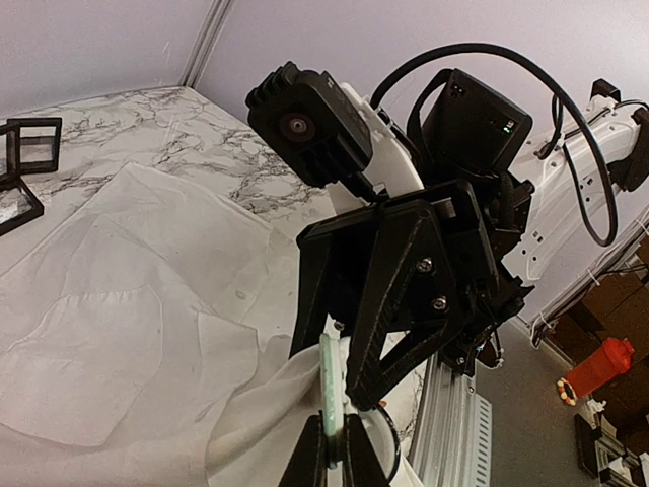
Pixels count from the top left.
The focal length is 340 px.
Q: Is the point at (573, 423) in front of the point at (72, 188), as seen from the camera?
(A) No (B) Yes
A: A
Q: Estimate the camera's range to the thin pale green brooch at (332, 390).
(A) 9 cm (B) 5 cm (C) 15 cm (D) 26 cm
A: A
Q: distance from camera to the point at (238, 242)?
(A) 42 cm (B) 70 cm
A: A
